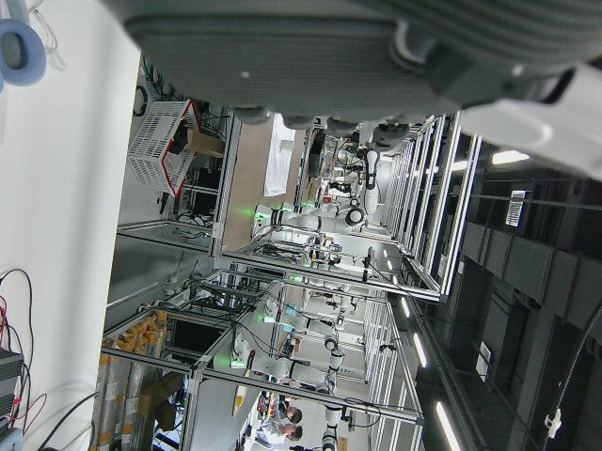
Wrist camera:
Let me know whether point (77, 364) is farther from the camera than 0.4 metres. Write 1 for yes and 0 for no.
1
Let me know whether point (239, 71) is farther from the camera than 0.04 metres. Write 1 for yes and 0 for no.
1
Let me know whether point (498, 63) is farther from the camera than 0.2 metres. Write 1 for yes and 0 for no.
0
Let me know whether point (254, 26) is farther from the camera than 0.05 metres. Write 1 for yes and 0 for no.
1
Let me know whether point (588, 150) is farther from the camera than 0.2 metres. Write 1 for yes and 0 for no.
0
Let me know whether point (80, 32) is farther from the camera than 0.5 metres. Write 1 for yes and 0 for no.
1
